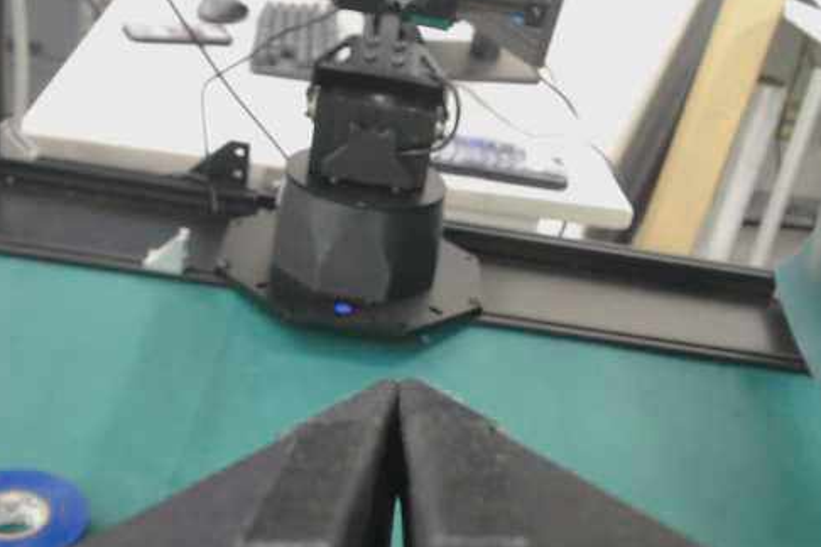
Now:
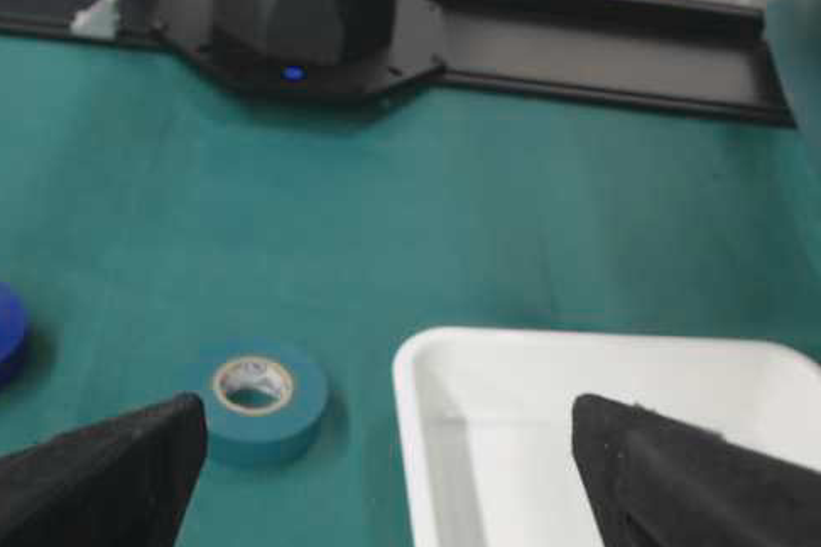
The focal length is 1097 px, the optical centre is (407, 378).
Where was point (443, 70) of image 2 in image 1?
[479, 311]
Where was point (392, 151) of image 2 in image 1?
[432, 380]
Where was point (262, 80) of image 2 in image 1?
[314, 313]
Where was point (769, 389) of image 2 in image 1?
out of view
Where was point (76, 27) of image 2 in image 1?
[147, 263]
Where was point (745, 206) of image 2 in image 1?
[765, 443]
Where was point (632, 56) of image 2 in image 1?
[653, 307]
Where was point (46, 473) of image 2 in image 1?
on the gripper
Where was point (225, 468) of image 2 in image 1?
out of view
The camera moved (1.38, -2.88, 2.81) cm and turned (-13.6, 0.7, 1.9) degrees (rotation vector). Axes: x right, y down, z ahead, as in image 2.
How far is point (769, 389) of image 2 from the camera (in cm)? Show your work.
In image 1: out of view, so can't triangulate
Estimated depth ≈ 55.0 cm
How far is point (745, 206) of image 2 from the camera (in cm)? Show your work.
In image 1: (765, 443)
Lens distortion: small
With the camera's turn undone = (765, 443) rotated by (13.6, -0.7, -1.9) degrees = (753, 169)
Disparity in y = 169 - 206 = -37 px
Pixels from centre = 169 - 378 = -209 px
Depth = (focal length × move down - pixels from centre × move ahead) / disparity = (1097 × (-2.88) - (-209) × 2.81) / (-37) = (-3159.36 - (-587.29)) / (-37) = -2572.07 / (-37) = 69.5 cm
